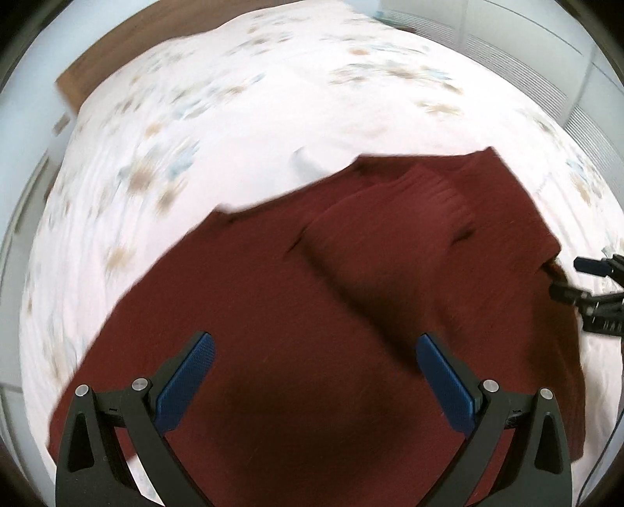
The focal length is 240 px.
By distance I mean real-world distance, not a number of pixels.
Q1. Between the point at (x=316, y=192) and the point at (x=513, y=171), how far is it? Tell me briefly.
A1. That's roughly 31.2 centimetres.

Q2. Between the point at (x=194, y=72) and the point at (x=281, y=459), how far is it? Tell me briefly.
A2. That's roughly 100.7 centimetres.

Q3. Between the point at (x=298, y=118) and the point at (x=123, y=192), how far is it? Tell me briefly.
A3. That's roughly 36.3 centimetres.

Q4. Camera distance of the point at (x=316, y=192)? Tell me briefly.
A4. The point at (x=316, y=192) sits about 25.8 centimetres away.

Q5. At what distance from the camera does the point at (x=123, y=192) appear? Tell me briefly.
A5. It's roughly 34.9 centimetres from the lens.

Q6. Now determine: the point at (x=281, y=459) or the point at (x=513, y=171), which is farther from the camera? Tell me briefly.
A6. The point at (x=513, y=171), I'd say.

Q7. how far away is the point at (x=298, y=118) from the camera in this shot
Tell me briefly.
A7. Approximately 34.1 centimetres.

